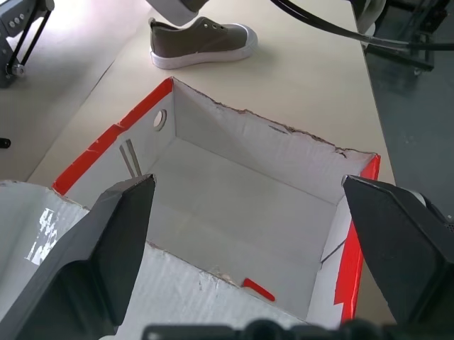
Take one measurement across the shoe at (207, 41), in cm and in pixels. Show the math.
Physical size ≈ 15.3 cm
Edges: (151, 44), (257, 40)
Apparent size = √((257 − 151)² + (44 − 40)²) = 106 px
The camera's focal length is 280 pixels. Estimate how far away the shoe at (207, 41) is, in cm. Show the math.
Distance from the camera = focal length × physical size ÷ apparent size = 280 × 15.3 ÷ 106 = 40.4 cm
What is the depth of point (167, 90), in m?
0.250
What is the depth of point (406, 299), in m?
0.069
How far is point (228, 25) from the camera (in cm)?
39.7
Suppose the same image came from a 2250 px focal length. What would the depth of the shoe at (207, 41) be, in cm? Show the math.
Distance from the camera = focal length × physical size ÷ apparent size = 2250 × 15.3 ÷ 106 = 324.8 cm
